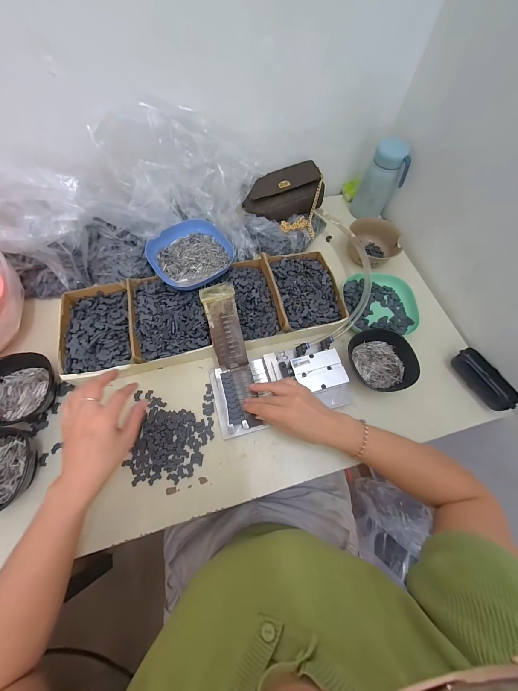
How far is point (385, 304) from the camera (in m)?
0.480
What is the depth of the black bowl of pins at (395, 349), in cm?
44.0
